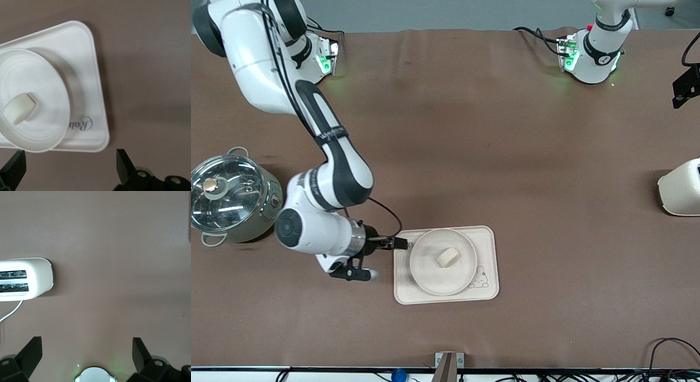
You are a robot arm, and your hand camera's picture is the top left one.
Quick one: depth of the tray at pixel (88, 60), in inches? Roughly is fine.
10 inches
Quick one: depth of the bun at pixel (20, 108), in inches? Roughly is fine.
12 inches
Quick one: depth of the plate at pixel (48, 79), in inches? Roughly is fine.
11 inches
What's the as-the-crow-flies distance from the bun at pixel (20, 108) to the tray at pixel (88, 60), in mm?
171 millimeters
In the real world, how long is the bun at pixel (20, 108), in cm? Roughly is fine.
7 centimeters
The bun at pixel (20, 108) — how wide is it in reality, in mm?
47 millimeters
